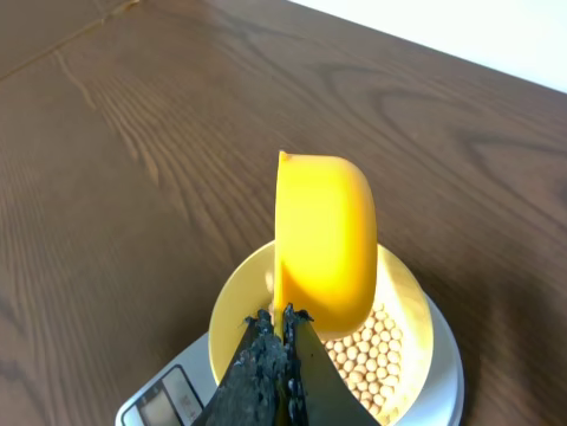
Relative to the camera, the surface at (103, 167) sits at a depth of 0.460 metres.
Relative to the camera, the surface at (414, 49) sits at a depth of 0.467 metres.
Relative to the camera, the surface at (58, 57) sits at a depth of 0.687 metres.
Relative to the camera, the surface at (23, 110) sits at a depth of 0.595 metres.
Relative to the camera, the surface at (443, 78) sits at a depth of 0.424 metres.
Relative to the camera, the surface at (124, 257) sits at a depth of 0.369 metres.
